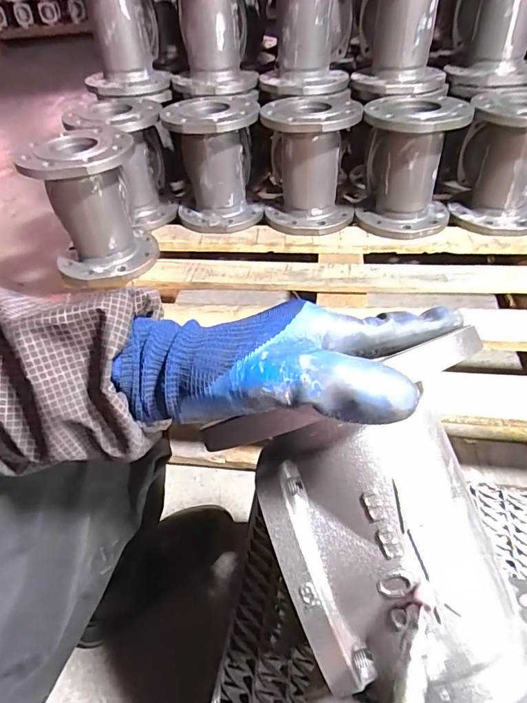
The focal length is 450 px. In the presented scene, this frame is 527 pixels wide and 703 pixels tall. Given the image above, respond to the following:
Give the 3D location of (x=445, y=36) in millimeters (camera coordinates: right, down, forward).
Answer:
(420, -728, 1040)

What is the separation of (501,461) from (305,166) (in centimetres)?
62.9

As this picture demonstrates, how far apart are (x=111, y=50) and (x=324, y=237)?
57.8 cm

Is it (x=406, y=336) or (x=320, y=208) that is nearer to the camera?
(x=406, y=336)

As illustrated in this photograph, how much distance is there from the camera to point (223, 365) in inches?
8.61

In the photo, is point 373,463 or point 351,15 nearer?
point 373,463

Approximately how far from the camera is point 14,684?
0.30m

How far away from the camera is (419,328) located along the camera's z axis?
0.839ft

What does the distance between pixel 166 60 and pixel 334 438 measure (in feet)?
3.74

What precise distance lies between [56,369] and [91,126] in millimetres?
755

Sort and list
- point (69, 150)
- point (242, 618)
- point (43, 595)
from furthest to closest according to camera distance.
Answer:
point (69, 150) → point (242, 618) → point (43, 595)

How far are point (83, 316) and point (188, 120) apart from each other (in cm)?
72.5

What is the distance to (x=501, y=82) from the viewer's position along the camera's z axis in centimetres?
85.1

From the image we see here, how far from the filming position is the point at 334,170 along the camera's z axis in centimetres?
88.4

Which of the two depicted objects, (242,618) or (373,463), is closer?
(373,463)

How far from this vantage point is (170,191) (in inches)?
43.85

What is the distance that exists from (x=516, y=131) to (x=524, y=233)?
0.19 metres

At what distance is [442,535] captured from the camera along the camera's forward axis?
0.26 metres

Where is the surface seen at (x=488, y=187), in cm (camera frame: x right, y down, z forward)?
(43.7, -31.9, 87.7)

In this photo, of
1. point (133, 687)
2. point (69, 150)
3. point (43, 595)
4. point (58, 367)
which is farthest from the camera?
point (69, 150)

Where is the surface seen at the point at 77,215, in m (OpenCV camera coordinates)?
(-0.329, -0.241, 0.798)

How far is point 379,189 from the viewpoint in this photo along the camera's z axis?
2.994ft

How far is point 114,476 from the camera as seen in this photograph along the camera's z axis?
32.8 centimetres
